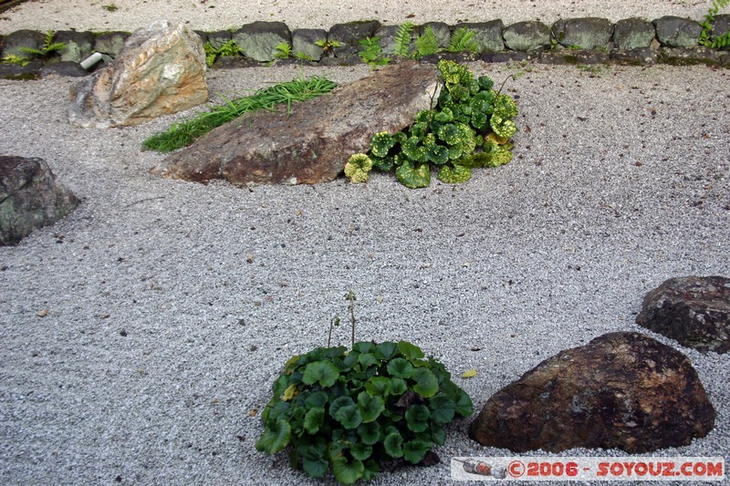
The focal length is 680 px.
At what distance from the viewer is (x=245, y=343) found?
364 centimetres

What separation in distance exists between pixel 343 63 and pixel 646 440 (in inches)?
201

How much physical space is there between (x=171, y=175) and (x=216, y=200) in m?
0.55

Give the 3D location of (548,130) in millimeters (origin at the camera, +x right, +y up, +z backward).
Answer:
(1533, 936, -5629)

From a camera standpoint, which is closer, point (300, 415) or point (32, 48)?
point (300, 415)

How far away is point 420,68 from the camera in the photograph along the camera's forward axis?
19.1ft

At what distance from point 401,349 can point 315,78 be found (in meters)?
3.87

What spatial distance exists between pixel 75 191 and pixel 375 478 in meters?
3.60

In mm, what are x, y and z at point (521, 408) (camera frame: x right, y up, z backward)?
(636, -672, -2746)

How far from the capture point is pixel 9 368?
3.48 metres

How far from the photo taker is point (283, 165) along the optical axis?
527 cm

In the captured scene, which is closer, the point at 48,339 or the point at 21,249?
the point at 48,339

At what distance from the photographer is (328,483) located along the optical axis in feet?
8.93

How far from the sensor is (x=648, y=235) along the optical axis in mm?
4461

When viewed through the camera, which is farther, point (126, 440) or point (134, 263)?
point (134, 263)

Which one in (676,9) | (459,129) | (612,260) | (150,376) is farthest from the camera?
(676,9)

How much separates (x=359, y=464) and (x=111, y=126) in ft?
15.0

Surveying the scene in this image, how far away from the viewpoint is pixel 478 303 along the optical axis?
3.90 m

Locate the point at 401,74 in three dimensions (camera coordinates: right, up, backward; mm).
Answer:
(319, 1459, -5836)

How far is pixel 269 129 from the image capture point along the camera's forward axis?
552 centimetres

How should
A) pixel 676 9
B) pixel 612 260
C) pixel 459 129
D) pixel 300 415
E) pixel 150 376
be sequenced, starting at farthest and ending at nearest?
pixel 676 9 → pixel 459 129 → pixel 612 260 → pixel 150 376 → pixel 300 415

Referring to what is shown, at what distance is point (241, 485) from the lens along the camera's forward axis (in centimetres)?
276

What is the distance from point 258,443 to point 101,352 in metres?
1.35
